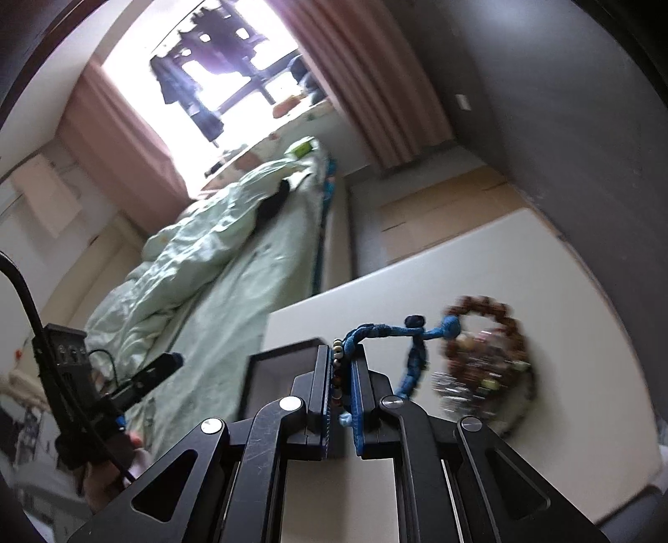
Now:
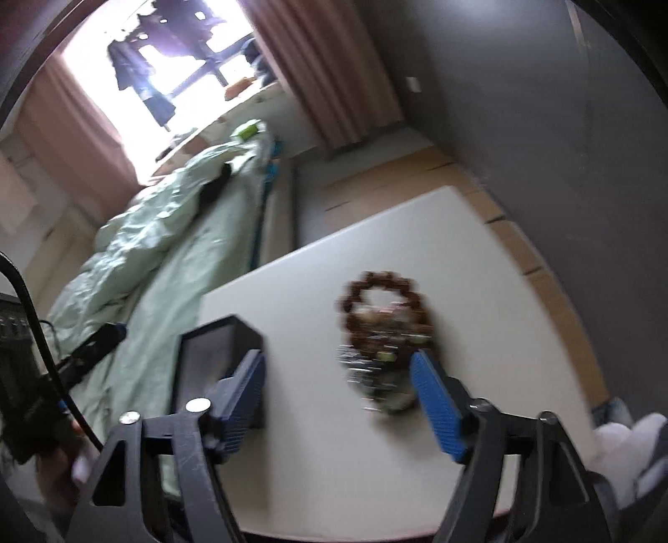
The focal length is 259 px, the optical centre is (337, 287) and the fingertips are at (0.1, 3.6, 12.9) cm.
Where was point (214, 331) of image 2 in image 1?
[291, 353]
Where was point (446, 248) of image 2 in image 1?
[531, 273]
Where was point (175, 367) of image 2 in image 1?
[243, 391]
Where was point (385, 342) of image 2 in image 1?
[486, 369]
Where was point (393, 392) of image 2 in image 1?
[490, 421]
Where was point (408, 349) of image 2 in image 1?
[509, 376]
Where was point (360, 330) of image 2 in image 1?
[458, 357]
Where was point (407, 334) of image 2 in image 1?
[509, 361]
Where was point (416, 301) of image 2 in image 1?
[513, 327]
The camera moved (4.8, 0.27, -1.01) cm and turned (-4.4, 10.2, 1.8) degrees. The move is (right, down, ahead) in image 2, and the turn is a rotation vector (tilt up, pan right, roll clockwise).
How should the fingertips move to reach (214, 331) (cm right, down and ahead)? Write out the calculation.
In image 1: (291, 353)
Lens distortion: too large to triangulate
Estimated depth: about 27.3 cm
Right of the camera: about -14.3 cm
Down from the camera: about 5.1 cm
From the fingertips = (right, down, depth) - fingertips = (-14.3, 5.1, 27.3) - (0.1, 3.6, 12.9) = (-14.4, 1.5, 14.4) cm
Between the fingers? no
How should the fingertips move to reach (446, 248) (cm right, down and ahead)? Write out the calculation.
In image 1: (531, 273)
Lens distortion: too large to triangulate
Estimated depth: about 25.9 cm
Right of the camera: about 11.7 cm
Down from the camera: about -4.2 cm
From the fingertips = (right, down, depth) - fingertips = (11.7, -4.2, 25.9) - (0.1, 3.6, 12.9) = (11.6, -7.8, 13.0) cm
Between the fingers? no
